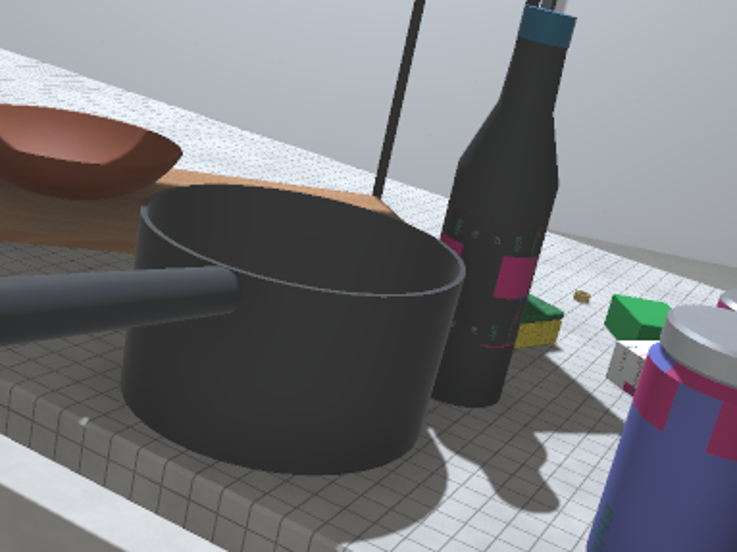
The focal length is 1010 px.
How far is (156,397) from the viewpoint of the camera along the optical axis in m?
0.491

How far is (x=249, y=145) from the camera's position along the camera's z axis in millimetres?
1153

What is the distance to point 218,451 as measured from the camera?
48.0 cm

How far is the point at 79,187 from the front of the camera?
757mm

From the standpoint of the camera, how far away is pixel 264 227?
1.995 ft

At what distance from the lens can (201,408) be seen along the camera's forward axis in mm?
476

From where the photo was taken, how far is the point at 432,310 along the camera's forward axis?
48.6 cm

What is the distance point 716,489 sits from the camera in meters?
0.403
